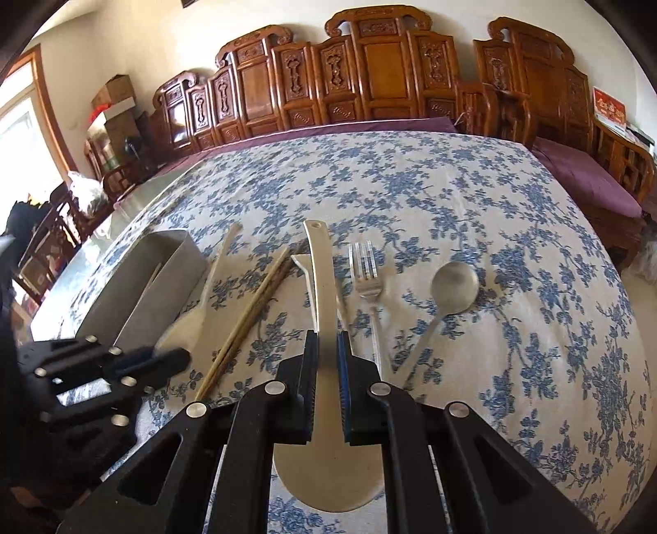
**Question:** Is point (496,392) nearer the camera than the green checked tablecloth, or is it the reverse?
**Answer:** No green checked tablecloth in view.

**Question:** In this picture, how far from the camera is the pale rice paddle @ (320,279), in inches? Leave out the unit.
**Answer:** 5.3

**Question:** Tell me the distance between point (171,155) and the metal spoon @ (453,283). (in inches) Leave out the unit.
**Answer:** 80.8

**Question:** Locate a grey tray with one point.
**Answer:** (136,283)

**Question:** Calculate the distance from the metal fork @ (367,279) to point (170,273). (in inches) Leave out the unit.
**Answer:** 8.3

